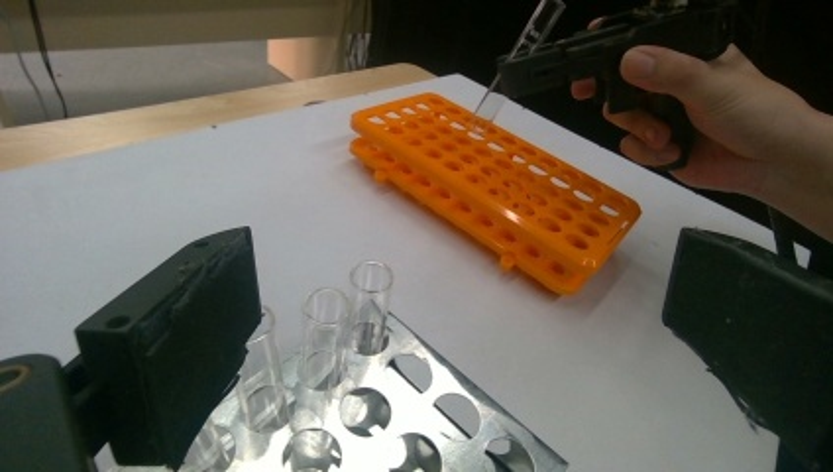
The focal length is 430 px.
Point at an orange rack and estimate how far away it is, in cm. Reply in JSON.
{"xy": [539, 211], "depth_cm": 32.2}
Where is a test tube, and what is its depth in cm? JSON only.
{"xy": [372, 274], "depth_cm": 15.2}
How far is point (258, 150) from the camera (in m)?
0.397
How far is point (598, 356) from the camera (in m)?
0.289
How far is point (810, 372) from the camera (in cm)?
6.5
